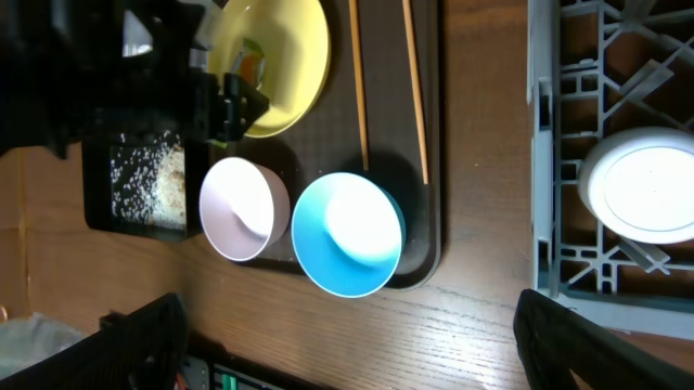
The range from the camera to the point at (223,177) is 16.9 inches.
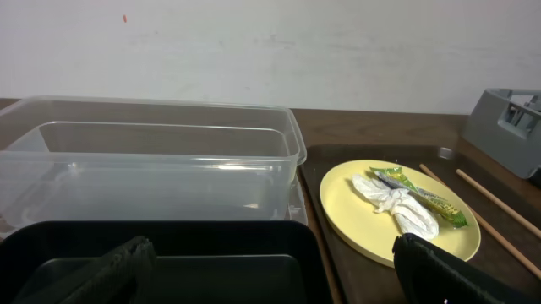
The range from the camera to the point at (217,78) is 22.5 inches.
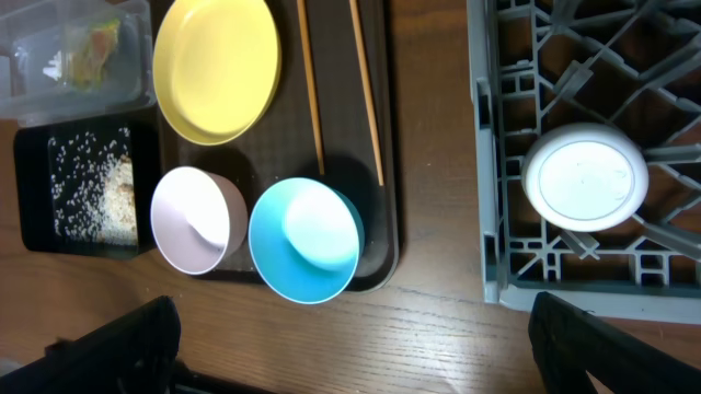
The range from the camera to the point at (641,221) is 10.0 inches.
